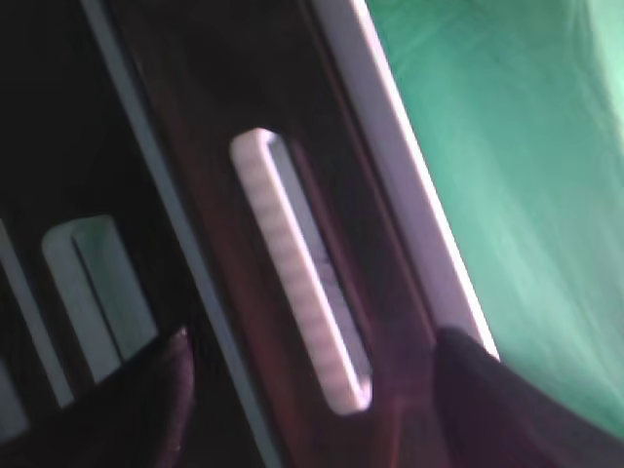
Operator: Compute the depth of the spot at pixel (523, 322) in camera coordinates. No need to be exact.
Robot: approximately 401 millimetres
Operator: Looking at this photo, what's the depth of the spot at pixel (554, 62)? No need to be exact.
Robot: approximately 381 millimetres
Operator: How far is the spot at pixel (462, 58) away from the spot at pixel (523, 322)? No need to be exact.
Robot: approximately 223 millimetres
